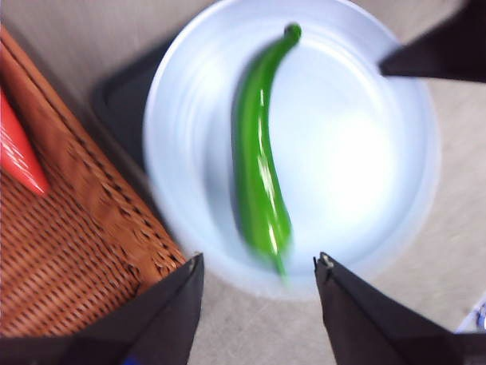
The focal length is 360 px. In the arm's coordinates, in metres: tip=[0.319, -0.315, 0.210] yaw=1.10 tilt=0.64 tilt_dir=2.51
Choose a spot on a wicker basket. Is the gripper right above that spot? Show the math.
Wicker basket: at (85, 247)
Going straight down, the gripper lands at: (235, 280)
Offset right in the picture: about -0.120 m
Offset up in the picture: about 0.026 m
Picture right, in the arm's axes = (cos(yaw), sin(yaw)) = (cos(1.10), sin(1.10)) = (0.454, 0.891)
Picture up, in the arm's axes = (-sin(yaw), cos(yaw)) = (-0.891, 0.454)
Move = offset right * picture right + offset up * picture up = -0.120 * (0.454, 0.891) + 0.026 * (-0.891, 0.454) = (-0.078, -0.095) m
Goal = tip + move = (0.319, -0.315) + (-0.078, -0.095) = (0.241, -0.410) m
Length of the move = sqrt((-0.078)^2 + (-0.095)^2) = 0.123 m
Lined up (within 0.02 m)? 0.123 >= 0.02, so no
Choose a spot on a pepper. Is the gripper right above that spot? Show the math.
Pepper: at (249, 171)
Going straight down, the gripper lands at: (235, 280)
Offset right in the picture: about 0.006 m
Offset up in the picture: about 0.077 m
Picture right, in the arm's axes = (cos(yaw), sin(yaw)) = (cos(1.10), sin(1.10)) = (0.454, 0.891)
Picture up, in the arm's axes = (-sin(yaw), cos(yaw)) = (-0.891, 0.454)
Move = offset right * picture right + offset up * picture up = 0.006 * (0.454, 0.891) + 0.077 * (-0.891, 0.454) = (-0.066, 0.040) m
Goal = tip + move = (0.319, -0.315) + (-0.066, 0.040) = (0.253, -0.275) m
Length of the move = sqrt((-0.066)^2 + 0.040^2) = 0.077 m
Lined up (within 0.02 m)? 0.077 >= 0.02, so no
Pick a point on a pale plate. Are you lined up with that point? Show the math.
Pale plate: at (355, 145)
Going straight down, the gripper lands at: (235, 280)
Offset right in the picture: about 0.106 m
Offset up in the picture: about 0.119 m
Picture right, in the arm's axes = (cos(yaw), sin(yaw)) = (cos(1.10), sin(1.10)) = (0.454, 0.891)
Picture up, in the arm's axes = (-sin(yaw), cos(yaw)) = (-0.891, 0.454)
Move = offset right * picture right + offset up * picture up = 0.106 * (0.454, 0.891) + 0.119 * (-0.891, 0.454) = (-0.058, 0.148) m
Goal = tip + move = (0.319, -0.315) + (-0.058, 0.148) = (0.261, -0.167) m
Length of the move = sqrt((-0.058)^2 + 0.148^2) = 0.159 m
Lined up (within 0.02 m)? 0.159 >= 0.02, so no
